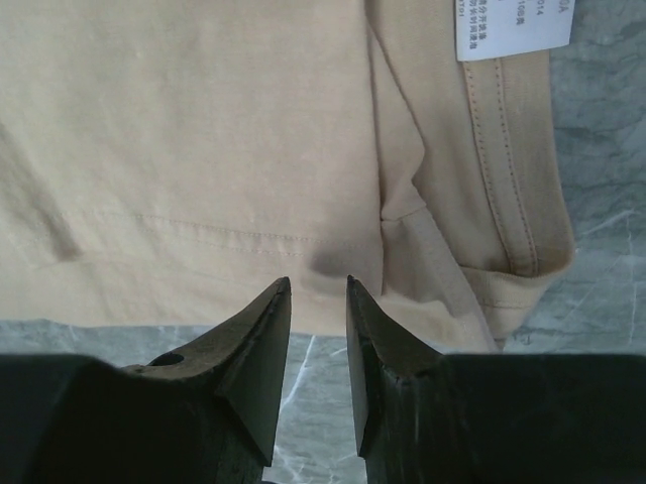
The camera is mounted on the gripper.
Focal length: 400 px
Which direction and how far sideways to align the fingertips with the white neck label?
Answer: 2.1 inches right
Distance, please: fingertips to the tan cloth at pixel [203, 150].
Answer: 2.8 inches
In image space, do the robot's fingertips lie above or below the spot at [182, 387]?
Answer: above
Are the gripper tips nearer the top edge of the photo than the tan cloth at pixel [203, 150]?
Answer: no
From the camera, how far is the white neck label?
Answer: 4.6 inches
